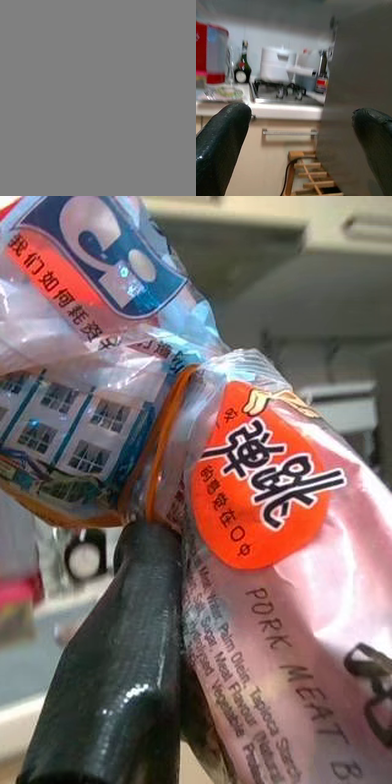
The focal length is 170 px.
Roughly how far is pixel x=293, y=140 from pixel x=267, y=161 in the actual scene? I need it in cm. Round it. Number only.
12
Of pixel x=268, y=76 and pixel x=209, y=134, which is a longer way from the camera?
pixel x=268, y=76
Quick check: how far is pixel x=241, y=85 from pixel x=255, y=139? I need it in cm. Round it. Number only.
40
